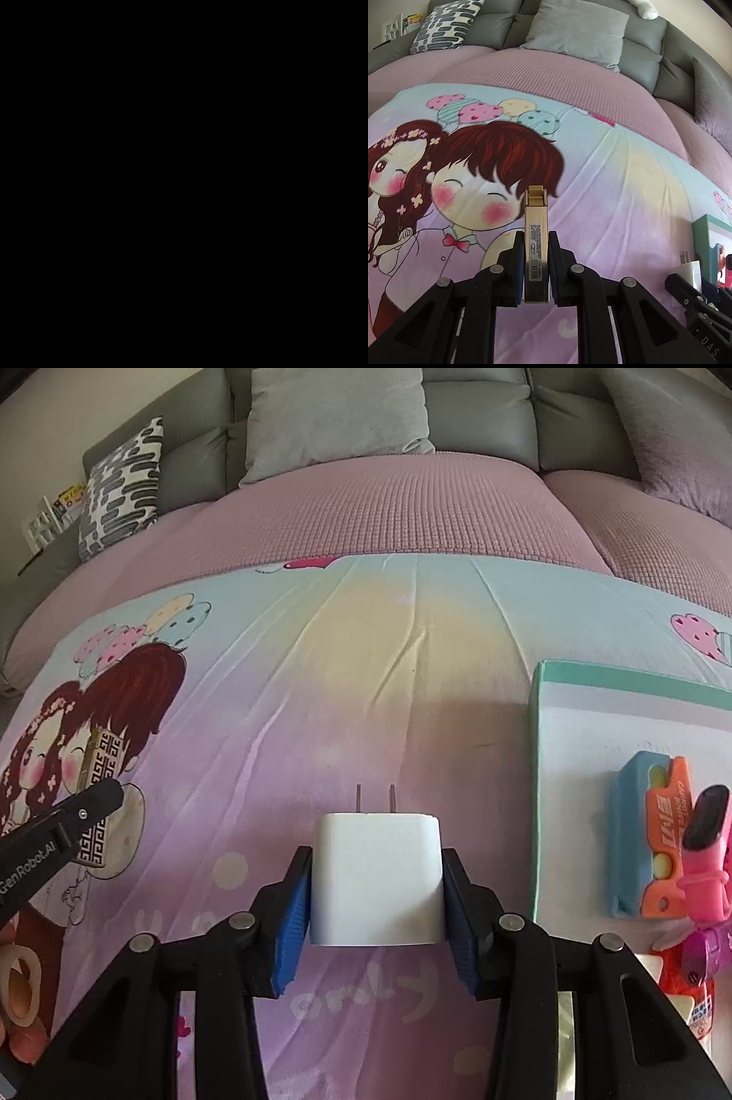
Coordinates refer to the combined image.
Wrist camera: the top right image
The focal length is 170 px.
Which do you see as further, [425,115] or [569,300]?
[425,115]

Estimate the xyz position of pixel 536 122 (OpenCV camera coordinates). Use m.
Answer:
(-0.017, -0.080, 0.223)

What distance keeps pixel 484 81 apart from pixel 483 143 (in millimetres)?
236

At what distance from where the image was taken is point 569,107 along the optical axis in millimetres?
278

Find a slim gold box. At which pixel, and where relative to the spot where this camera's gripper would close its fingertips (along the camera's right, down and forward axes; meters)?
(536, 221), offset (0.003, -0.017, -0.017)

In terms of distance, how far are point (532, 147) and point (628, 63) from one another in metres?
0.757

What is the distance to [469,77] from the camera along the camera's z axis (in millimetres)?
323

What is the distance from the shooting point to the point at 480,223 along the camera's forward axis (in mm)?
137

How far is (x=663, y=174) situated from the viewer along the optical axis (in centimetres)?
22.8

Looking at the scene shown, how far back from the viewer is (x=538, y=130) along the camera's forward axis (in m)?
0.215

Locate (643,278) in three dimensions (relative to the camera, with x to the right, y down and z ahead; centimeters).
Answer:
(9.7, 9.4, 13.5)

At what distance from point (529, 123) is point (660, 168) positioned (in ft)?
0.693

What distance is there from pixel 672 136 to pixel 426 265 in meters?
0.544

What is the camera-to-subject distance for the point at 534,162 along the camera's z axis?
7.17 inches

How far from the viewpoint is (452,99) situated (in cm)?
23.0

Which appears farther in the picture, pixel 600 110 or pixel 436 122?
pixel 600 110

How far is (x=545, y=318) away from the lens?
4.06 inches

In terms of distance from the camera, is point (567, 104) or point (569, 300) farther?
point (567, 104)
